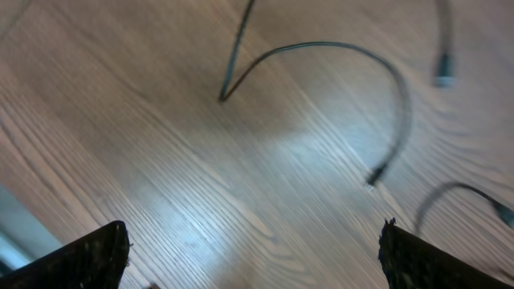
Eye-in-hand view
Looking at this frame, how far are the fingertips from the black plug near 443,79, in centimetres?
34.1

